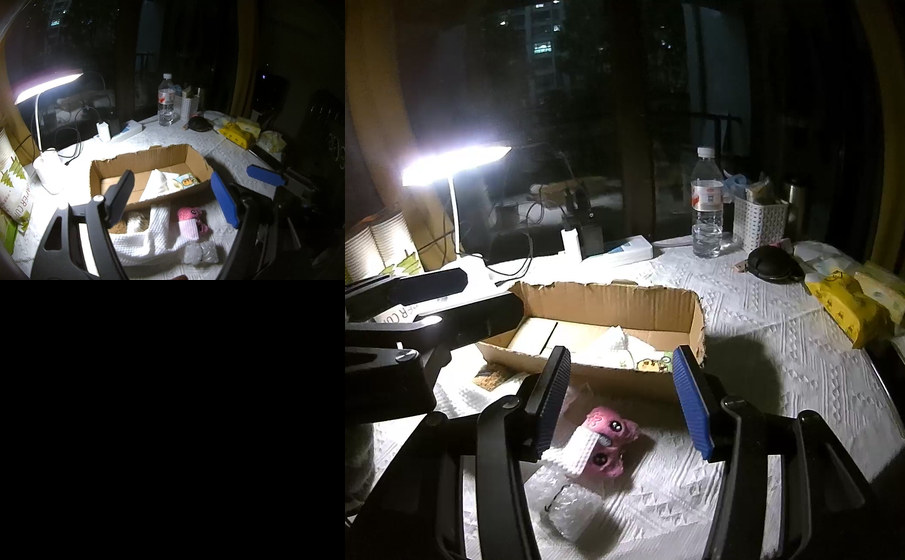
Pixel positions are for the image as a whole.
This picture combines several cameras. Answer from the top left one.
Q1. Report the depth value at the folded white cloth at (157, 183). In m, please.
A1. About 0.290m from the camera.

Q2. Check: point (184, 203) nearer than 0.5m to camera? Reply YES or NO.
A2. YES.

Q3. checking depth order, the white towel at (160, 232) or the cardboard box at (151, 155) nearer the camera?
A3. The white towel is the nearer one.

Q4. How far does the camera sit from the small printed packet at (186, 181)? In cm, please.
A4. 29.7cm, roughly.

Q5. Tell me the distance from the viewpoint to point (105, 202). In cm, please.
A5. Around 7.0cm.

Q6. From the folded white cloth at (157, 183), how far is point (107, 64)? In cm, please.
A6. approx 47.6cm

